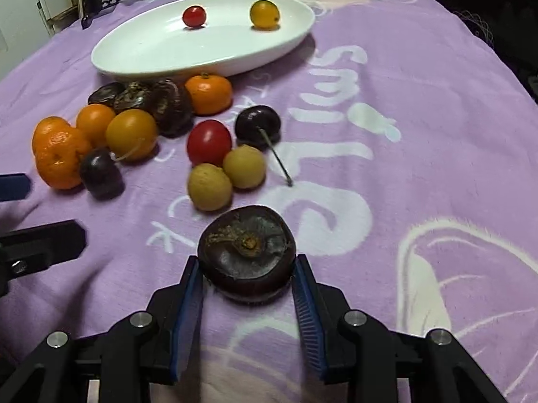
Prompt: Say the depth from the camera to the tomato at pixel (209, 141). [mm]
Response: around 171 millimeters

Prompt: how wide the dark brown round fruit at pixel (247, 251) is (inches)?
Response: around 1.6 inches

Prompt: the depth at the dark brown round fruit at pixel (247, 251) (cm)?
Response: around 11.2 centimeters

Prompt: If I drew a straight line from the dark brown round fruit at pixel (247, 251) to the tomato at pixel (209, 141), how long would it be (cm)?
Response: around 8.2 centimeters

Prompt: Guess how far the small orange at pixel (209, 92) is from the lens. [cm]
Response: around 20.8 centimeters

